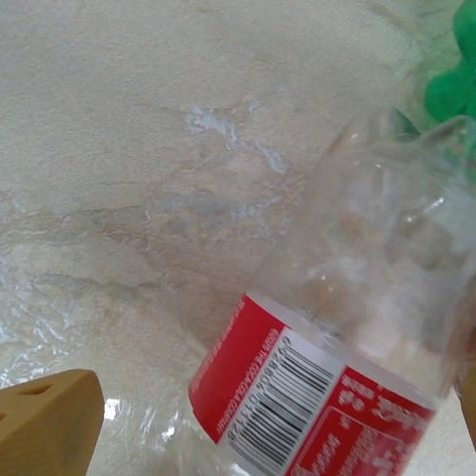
1. Would the NumPy slice img[:, img.shape[1] // 2:] include the red label at x=360, y=429?
Yes.
2. Relative to the red label at x=360, y=429, is the camera's pointing error a leftward one?
Yes.
